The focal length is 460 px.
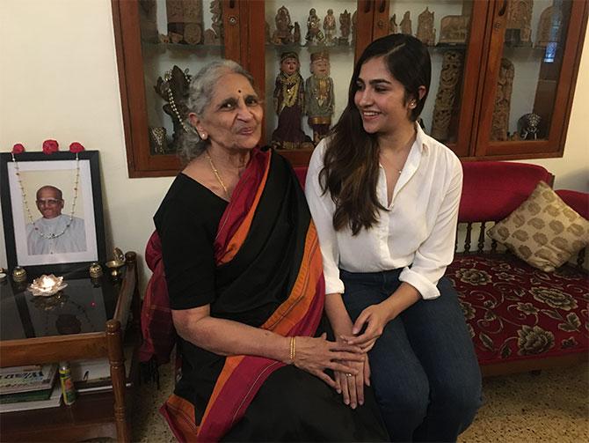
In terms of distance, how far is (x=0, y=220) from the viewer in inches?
70.9

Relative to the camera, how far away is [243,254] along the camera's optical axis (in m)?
1.25

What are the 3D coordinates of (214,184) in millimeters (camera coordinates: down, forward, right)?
(-102, 1287, -223)

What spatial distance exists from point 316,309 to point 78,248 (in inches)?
41.3

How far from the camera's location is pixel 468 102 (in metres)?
2.09

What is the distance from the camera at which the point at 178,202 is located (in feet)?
3.97

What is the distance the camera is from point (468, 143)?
2152 millimetres

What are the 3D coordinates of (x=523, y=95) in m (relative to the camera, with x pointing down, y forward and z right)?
(-0.62, 2.30, 1.14)

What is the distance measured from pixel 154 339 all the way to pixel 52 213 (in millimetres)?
714

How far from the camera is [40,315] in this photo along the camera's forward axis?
1.50m

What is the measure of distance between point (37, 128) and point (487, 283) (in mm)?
1831

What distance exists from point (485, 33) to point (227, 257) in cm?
155

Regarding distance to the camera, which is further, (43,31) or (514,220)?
(514,220)

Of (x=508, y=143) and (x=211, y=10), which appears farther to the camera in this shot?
(x=508, y=143)

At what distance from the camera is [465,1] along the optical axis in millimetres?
2029

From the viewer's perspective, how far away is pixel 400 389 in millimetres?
1216

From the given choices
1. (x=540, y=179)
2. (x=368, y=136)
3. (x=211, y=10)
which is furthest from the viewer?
(x=540, y=179)

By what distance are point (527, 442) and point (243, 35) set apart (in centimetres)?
181

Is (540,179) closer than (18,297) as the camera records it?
No

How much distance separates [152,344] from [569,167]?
86.4 inches

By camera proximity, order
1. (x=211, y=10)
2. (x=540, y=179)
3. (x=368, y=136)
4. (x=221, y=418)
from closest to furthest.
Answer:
1. (x=221, y=418)
2. (x=368, y=136)
3. (x=211, y=10)
4. (x=540, y=179)

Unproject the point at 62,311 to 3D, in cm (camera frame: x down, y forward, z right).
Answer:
(30, 153, -76)

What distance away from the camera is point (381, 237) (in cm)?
142
